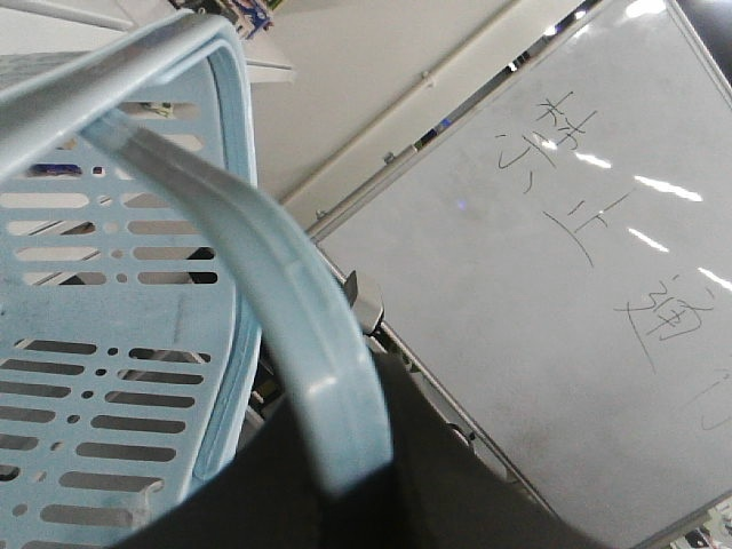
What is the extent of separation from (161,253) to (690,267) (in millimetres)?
1216

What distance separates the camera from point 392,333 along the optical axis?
133.2 centimetres

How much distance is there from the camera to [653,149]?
1.16 m

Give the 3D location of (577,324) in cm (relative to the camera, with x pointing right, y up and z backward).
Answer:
(50.3, -16.9, -127.4)

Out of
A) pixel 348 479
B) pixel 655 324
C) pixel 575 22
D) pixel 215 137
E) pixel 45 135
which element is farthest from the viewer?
pixel 655 324

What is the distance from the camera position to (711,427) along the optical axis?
1.30m

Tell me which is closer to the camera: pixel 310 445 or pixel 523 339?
pixel 310 445

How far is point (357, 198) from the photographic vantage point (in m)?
1.26

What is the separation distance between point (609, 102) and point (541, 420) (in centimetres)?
73.7

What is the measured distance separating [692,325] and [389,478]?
1.38 metres

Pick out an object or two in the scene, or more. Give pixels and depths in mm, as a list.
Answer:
- whiteboard (548, 287): 1259 mm

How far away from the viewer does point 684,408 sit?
4.263 feet

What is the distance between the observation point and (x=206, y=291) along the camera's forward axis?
0.32 metres

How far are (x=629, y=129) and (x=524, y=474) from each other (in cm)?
84.3

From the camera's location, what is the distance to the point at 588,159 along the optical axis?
117.6 centimetres

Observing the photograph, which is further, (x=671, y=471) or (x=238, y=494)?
(x=671, y=471)

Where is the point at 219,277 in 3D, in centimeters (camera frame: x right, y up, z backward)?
(-7.3, -1.5, -30.4)

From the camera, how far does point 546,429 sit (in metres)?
1.35
